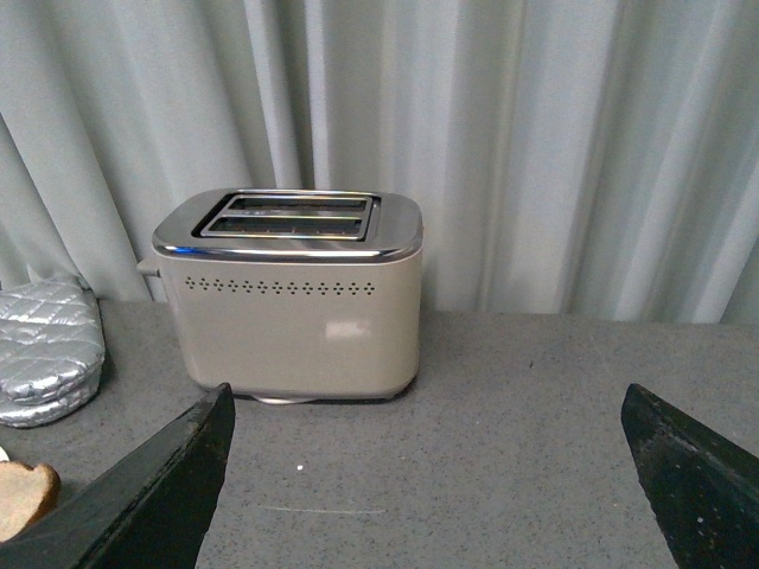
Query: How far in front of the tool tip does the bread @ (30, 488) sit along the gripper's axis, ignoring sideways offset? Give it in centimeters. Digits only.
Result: 15.8
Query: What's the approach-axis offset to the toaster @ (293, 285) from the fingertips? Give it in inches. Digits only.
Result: 11.1
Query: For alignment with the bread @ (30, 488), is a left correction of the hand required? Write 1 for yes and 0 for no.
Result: 1
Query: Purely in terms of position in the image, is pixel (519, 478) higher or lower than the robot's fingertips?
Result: lower
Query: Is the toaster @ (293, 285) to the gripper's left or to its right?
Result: left
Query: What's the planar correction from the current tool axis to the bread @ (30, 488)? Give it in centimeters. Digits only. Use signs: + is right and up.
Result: [-27.8, -24.3]
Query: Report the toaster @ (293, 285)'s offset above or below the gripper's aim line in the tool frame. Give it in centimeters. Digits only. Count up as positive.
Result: -13.2
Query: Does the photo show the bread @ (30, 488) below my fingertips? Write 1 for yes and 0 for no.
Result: 1
